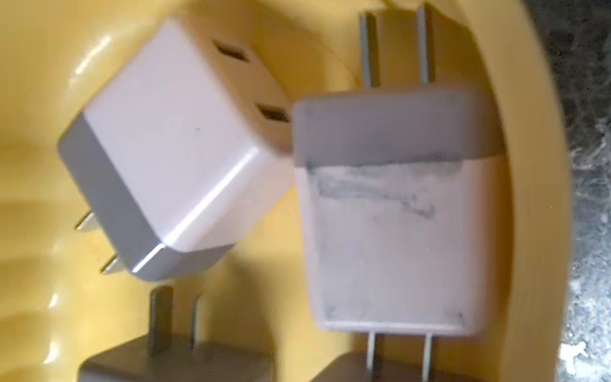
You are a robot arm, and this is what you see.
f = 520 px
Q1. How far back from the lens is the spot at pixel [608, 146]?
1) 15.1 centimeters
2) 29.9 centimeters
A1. 1

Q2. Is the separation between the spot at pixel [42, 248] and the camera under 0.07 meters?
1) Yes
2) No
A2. 2

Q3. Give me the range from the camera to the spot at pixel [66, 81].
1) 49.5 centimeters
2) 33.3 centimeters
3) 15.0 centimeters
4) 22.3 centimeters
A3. 3

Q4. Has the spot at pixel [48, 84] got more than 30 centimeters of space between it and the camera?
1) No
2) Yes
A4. 1

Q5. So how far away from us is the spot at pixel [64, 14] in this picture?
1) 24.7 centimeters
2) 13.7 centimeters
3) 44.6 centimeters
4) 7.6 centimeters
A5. 2

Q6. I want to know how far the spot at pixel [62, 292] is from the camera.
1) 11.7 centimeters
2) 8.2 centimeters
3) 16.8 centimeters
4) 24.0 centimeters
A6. 3

